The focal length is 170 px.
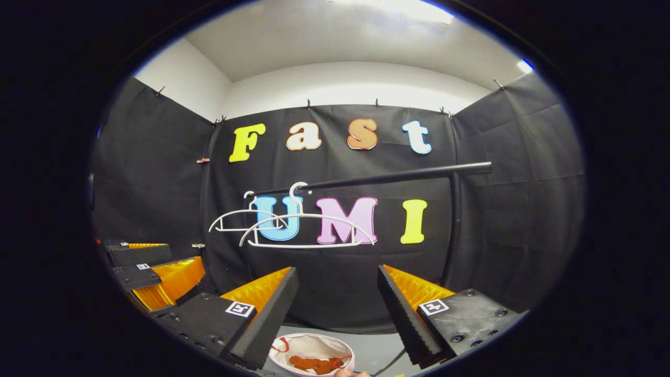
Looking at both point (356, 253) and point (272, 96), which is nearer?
point (356, 253)

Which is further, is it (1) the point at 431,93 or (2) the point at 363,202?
(1) the point at 431,93

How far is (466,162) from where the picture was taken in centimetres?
88.6

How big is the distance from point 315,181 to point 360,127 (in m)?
0.508

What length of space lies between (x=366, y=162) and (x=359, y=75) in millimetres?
1393

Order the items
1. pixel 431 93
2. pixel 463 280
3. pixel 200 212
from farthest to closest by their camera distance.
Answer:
pixel 431 93
pixel 200 212
pixel 463 280

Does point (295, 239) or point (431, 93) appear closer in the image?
point (295, 239)

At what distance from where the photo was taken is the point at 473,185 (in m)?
0.794

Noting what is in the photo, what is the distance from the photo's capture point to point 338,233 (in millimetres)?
906

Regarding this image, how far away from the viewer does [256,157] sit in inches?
39.40

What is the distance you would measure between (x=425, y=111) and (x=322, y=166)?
0.997 meters

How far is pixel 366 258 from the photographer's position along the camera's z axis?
884 millimetres

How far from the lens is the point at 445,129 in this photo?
1.021m

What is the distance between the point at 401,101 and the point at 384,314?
6.310 ft

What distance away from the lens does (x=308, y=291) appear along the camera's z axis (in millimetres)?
848

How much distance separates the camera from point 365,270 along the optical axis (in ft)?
2.860

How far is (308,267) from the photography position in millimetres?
877

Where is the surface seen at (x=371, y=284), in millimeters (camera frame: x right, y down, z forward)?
(213, 626, 856)

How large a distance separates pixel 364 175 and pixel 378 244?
46.6 cm

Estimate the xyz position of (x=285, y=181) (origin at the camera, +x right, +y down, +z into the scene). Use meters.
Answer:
(-0.309, -0.073, 0.971)

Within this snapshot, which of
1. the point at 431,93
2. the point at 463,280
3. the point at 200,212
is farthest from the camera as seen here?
the point at 431,93

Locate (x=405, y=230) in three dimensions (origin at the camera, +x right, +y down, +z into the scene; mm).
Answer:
(409, 254, 906)

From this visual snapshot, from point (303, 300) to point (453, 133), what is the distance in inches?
68.60
